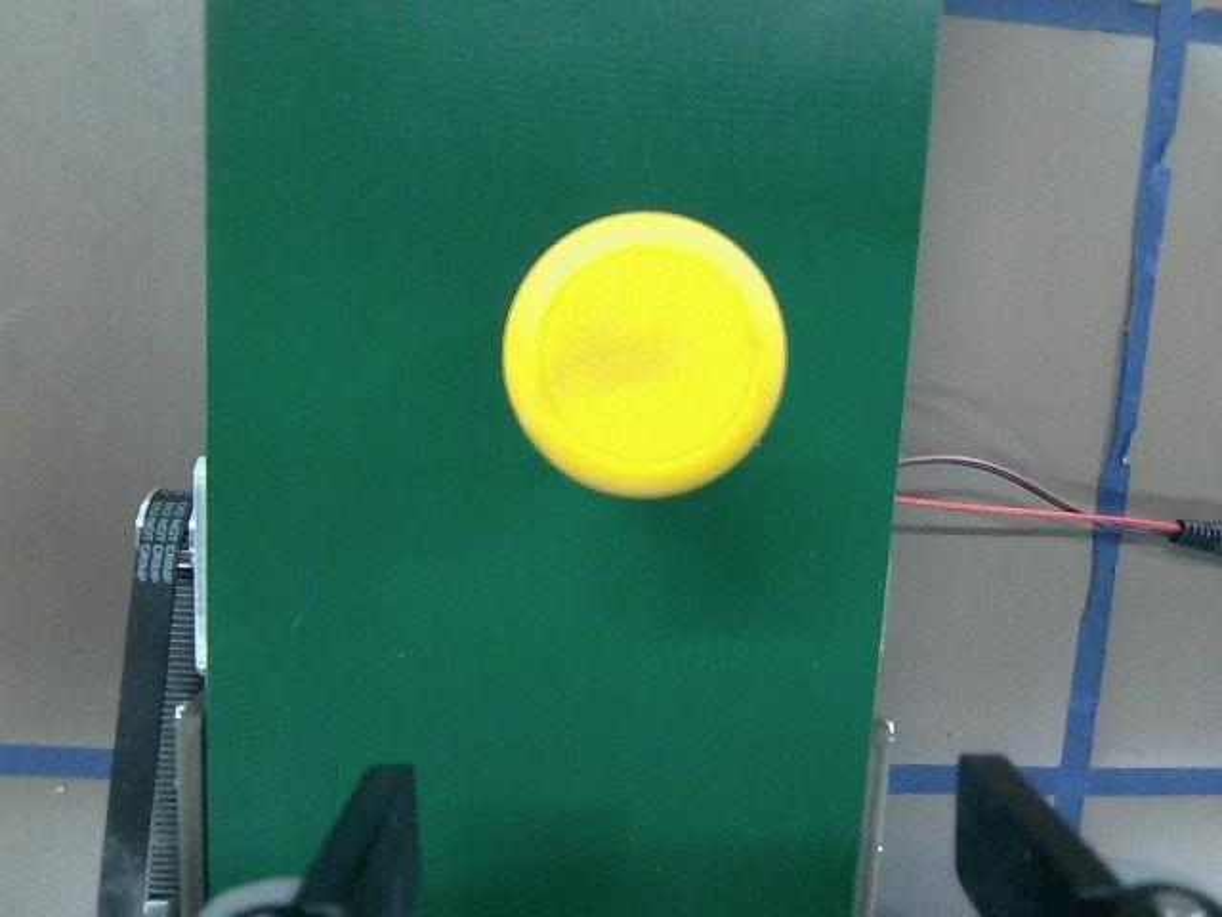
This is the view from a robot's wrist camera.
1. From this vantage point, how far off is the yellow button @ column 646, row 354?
14.9 cm
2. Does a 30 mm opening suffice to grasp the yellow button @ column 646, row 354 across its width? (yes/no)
no
